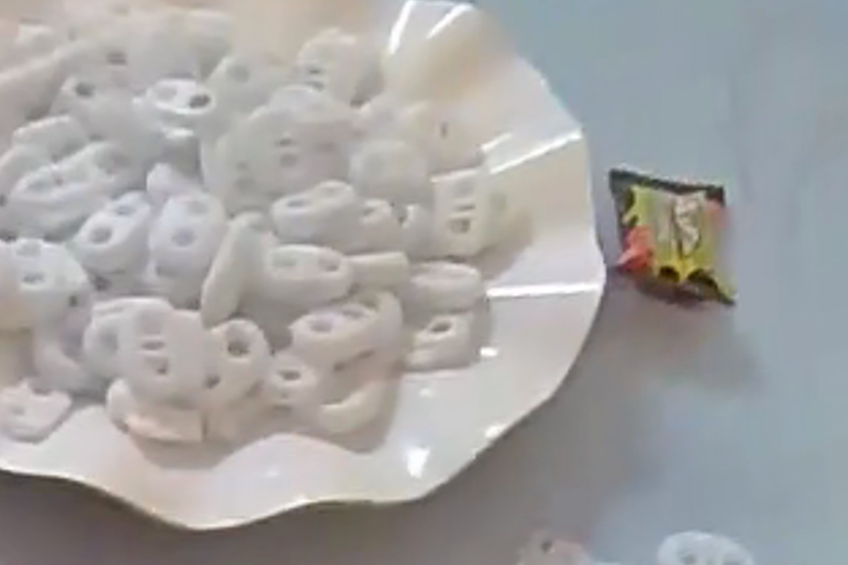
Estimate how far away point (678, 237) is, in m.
0.394
